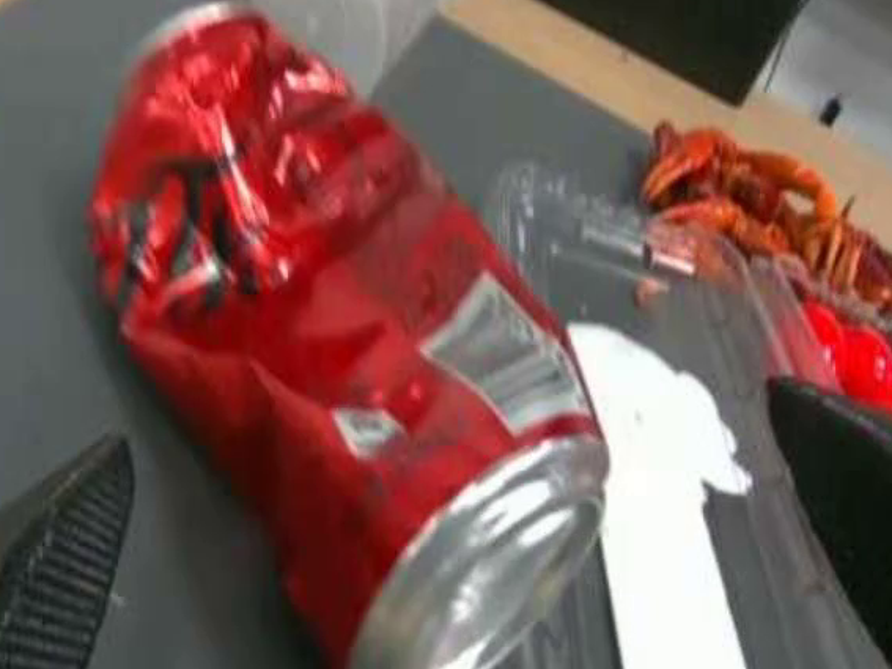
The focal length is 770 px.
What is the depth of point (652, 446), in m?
0.233
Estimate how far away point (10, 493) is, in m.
0.150
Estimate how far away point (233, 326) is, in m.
0.165
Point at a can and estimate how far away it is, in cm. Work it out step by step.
Pixel: (334, 343)
Edge pixels: (193, 437), (494, 244)
Size in pixels = √((494 - 193)² + (437 - 244)²) = 358 px
Physical size ≈ 7.1 cm
Depth = focal length · physical size / size in pixels = 770 · 7.1 / 358 = 15.3 cm
